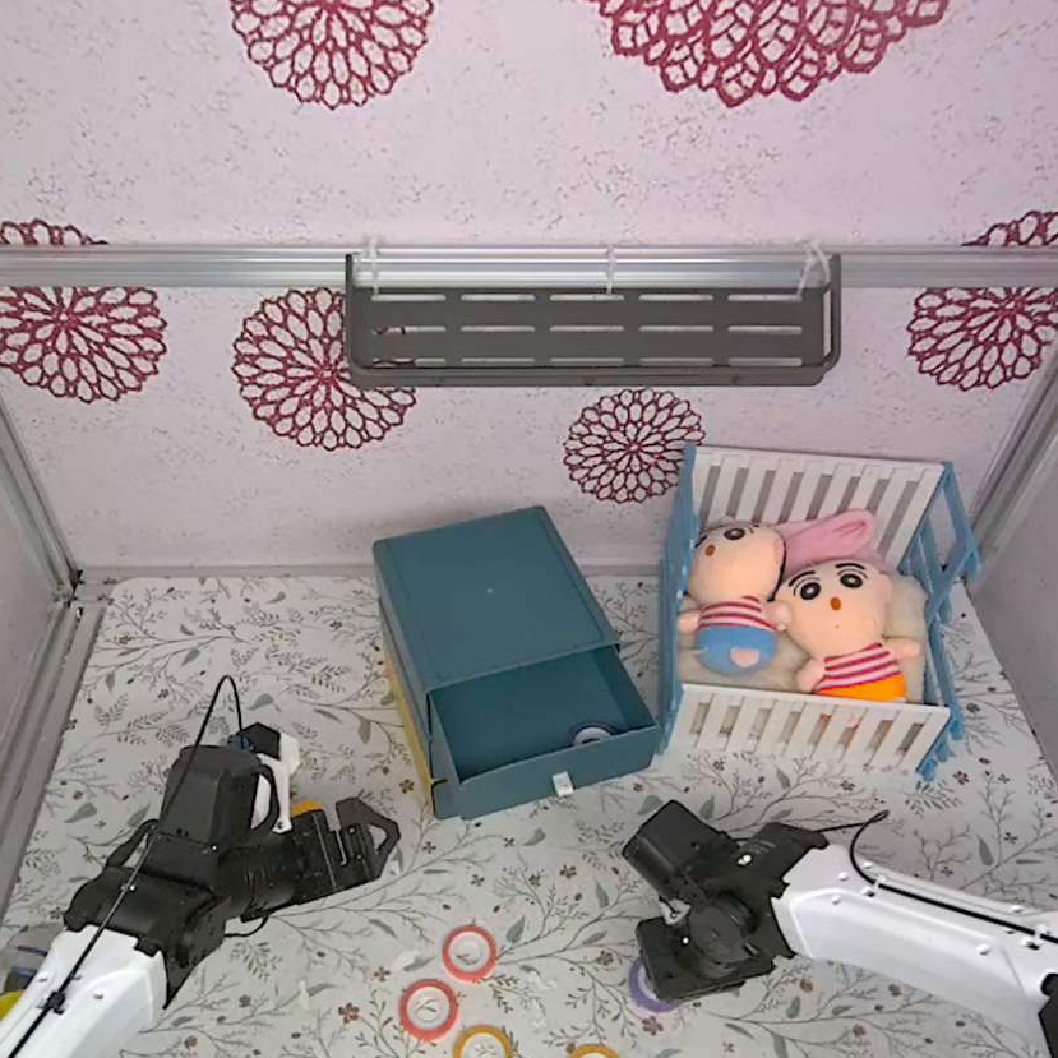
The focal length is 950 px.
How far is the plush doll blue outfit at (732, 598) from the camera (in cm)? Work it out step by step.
Endpoints: (726, 673), (739, 522)
Actual size: about 17.1 cm
Size in the image = sqrt((739 - 726)^2 + (673 - 522)^2) = 152 px
Distance = focal length * actual size / size in the image = 950 * 17.1 / 152 = 106.9 cm
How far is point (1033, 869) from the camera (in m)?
0.973
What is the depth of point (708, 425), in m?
1.134
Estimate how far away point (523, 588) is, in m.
0.918
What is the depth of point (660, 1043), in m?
0.868
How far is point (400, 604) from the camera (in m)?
0.907
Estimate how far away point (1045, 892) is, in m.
0.957
